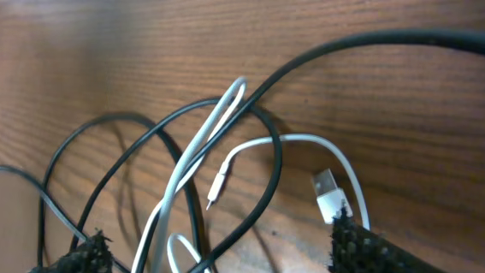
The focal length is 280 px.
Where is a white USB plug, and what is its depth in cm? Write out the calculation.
Position in the image: (332, 201)
Opposite edges: (318, 201), (342, 191)
Size in the image = sqrt((342 - 318)**2 + (201 - 191)**2) = 26 px
Real size ~ 1.3 cm
Distance from the camera = focal length * real size / size in the image = 280 * 1.3 / 26 = 14.0 cm
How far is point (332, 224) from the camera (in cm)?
14.7
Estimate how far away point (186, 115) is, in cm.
20.9
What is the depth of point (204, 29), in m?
0.22
